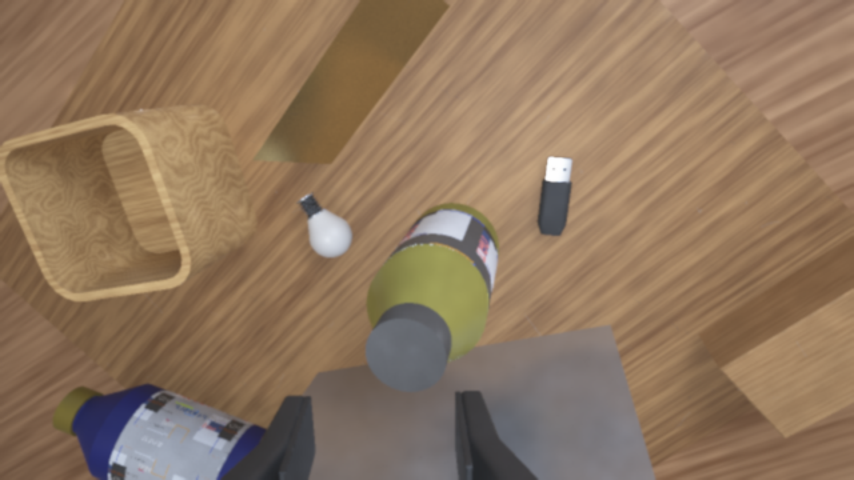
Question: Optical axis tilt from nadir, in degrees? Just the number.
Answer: 22

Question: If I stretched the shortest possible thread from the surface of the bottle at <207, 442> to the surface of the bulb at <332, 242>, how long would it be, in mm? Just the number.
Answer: 133

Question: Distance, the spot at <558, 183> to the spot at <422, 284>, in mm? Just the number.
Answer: 106

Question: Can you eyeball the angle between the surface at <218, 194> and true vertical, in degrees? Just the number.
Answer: 0

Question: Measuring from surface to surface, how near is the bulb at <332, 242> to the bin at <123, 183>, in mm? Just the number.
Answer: 35

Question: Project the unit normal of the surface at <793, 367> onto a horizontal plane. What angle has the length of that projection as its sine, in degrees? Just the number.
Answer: 0

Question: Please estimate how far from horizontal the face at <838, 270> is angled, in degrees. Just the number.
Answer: 90

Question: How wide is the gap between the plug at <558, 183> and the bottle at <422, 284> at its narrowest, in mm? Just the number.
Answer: 23

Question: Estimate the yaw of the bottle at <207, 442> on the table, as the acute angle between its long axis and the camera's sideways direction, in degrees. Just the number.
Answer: 16

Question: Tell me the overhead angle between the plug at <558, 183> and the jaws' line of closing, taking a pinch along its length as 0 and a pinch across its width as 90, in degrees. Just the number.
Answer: 87

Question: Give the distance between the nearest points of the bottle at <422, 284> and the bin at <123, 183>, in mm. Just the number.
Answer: 95

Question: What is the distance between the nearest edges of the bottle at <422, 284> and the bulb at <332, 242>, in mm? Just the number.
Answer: 31

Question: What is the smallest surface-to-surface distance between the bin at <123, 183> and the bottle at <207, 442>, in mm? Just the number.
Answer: 84

